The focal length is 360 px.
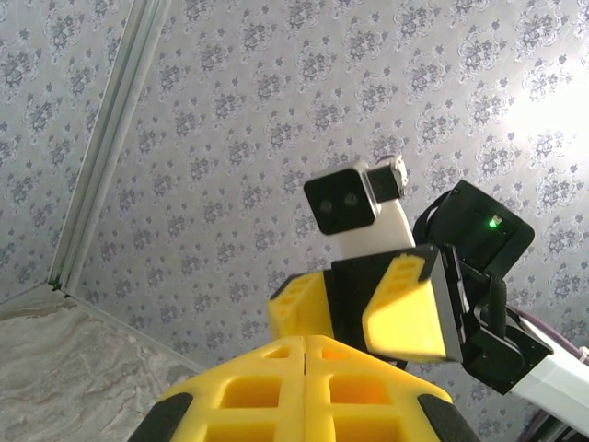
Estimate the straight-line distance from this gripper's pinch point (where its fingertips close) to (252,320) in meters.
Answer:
0.696

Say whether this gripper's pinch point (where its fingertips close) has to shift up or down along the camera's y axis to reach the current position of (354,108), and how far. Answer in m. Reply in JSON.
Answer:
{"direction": "up", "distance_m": 0.231}

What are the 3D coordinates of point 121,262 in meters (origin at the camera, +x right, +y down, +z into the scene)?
(-0.385, 0.089, 0.778)

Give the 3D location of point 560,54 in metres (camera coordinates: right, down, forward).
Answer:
(0.405, -0.259, 0.554)

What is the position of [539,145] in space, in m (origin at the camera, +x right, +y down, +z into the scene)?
(0.398, -0.126, 0.591)

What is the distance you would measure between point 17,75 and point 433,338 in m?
0.601

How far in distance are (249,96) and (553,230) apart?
583 millimetres

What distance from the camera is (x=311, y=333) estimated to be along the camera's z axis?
20.0cm

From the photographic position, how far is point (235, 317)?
0.765 metres

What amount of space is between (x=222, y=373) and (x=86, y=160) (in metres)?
0.752

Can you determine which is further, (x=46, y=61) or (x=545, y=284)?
(x=545, y=284)

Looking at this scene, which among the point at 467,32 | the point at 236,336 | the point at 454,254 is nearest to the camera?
the point at 454,254

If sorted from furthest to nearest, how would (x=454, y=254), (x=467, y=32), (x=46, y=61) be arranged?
(x=467, y=32)
(x=46, y=61)
(x=454, y=254)

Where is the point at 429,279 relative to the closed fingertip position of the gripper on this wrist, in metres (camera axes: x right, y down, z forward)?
(0.059, -0.008, 0.073)

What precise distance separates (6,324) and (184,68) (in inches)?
21.56

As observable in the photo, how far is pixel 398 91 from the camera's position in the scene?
606 mm

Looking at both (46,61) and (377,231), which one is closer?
(377,231)

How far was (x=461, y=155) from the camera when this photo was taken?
0.614 meters

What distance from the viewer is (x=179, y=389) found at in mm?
66

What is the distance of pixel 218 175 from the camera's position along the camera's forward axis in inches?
27.36

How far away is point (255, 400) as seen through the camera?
73 mm

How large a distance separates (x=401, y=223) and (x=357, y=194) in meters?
0.034

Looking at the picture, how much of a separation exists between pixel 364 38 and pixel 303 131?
0.599 feet

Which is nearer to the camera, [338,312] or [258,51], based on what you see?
[338,312]

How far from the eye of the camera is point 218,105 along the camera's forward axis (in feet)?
2.172

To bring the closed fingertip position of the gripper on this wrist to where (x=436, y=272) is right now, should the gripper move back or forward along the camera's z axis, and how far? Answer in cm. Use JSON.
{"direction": "forward", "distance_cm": 8.5}

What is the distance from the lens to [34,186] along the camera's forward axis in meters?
0.609
